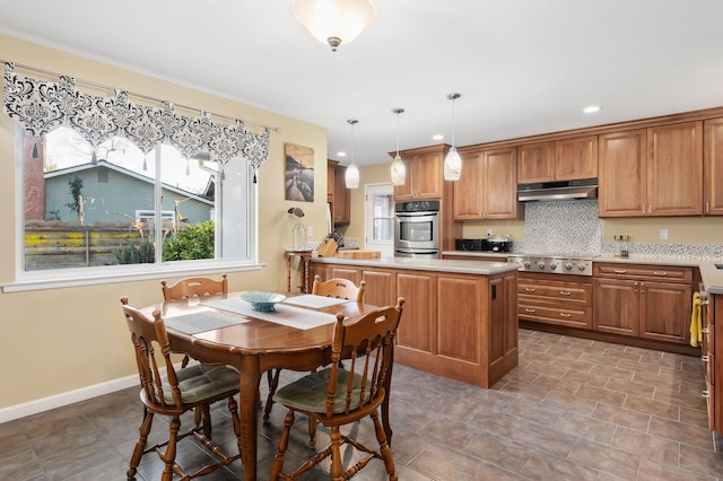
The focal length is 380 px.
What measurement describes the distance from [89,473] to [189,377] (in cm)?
63

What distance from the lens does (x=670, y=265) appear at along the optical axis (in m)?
3.71

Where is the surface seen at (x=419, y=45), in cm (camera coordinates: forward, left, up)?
(257, -39, 132)

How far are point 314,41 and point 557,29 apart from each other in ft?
5.06

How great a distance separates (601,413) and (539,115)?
2.92 m

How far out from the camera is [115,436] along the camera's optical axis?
7.24ft

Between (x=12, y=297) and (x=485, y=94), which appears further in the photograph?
(x=485, y=94)

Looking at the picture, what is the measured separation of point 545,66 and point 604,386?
8.18 ft

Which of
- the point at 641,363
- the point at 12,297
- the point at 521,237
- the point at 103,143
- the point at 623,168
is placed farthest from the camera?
the point at 521,237

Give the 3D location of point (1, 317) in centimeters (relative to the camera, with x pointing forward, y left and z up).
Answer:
(239, 227, -49)

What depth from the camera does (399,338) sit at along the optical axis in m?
3.46

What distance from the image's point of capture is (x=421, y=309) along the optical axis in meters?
3.29

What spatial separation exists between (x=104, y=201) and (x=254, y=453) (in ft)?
7.83

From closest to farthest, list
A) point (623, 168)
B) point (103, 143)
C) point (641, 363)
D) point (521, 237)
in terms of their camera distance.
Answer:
point (103, 143) → point (641, 363) → point (623, 168) → point (521, 237)

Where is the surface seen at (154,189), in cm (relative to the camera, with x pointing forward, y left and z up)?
(320, 175, 43)

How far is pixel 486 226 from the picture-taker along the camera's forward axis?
5574 millimetres

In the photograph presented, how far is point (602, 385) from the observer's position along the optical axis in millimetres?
2953

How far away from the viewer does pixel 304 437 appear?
220 centimetres

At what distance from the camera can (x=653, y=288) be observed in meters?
3.81

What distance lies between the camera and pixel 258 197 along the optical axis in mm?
3787

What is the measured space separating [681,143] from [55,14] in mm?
5372

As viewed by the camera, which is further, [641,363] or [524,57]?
[641,363]

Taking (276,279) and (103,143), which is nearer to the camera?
(103,143)
